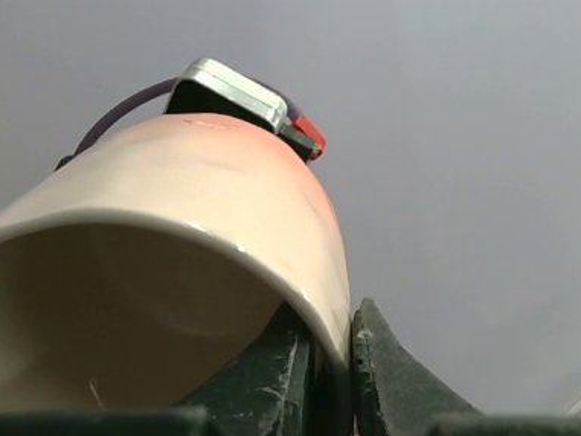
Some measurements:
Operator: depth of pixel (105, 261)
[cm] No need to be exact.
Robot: 18
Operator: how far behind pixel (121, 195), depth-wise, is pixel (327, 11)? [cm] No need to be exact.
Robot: 51
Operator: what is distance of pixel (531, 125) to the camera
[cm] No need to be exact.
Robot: 67
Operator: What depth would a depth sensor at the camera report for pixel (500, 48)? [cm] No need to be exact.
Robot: 65
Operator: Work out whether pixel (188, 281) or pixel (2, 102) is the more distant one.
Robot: pixel (2, 102)
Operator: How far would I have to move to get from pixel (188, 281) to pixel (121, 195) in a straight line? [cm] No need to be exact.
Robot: 8
